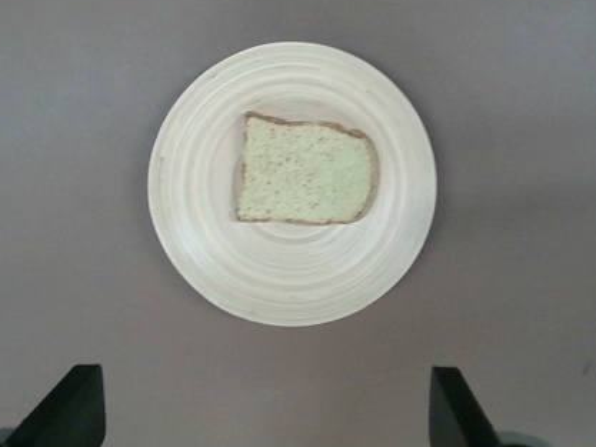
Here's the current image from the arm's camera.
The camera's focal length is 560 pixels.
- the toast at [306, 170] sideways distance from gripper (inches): right: 0.6
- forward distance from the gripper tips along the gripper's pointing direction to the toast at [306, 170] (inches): 17.0
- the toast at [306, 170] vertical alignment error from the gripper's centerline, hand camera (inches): up: 1.8
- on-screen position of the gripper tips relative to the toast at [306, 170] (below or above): below
